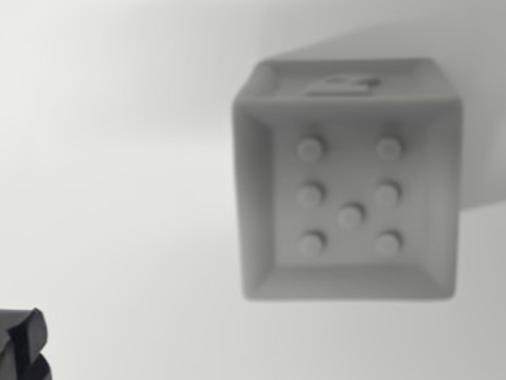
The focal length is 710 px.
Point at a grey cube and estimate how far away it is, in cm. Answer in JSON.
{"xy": [348, 146], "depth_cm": 17.3}
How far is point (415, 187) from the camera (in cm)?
17.7
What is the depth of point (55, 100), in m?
0.221
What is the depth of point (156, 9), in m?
0.213
